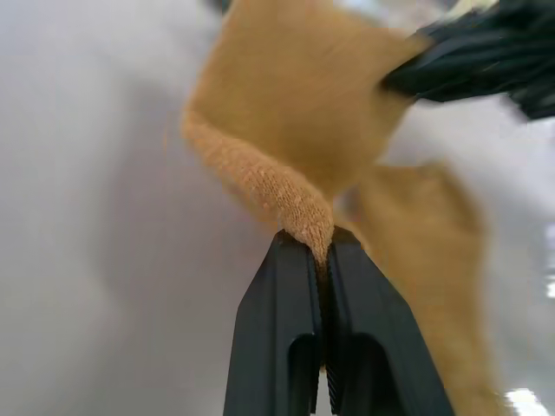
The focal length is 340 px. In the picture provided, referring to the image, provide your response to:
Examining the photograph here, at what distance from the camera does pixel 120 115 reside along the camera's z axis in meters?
0.150

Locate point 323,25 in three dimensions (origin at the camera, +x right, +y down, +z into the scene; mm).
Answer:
(18, -72, 132)

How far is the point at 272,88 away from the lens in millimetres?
134

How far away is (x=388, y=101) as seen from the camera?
151 millimetres

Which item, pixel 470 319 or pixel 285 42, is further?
pixel 470 319

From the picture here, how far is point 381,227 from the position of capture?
0.593 ft

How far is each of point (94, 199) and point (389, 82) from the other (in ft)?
0.418

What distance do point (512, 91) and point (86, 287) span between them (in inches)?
7.30

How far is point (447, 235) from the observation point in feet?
0.661

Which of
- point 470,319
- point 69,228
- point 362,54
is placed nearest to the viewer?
point 69,228

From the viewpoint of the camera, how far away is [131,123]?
150 millimetres

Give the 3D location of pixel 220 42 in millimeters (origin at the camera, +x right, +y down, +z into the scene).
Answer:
(-21, -64, 130)

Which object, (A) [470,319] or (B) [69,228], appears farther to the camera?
(A) [470,319]

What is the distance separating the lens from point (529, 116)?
16.4 cm

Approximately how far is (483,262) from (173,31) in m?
0.231

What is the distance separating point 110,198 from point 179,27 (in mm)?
133

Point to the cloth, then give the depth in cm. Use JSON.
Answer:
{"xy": [299, 113], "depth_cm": 13.9}

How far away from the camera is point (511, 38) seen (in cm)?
13.4
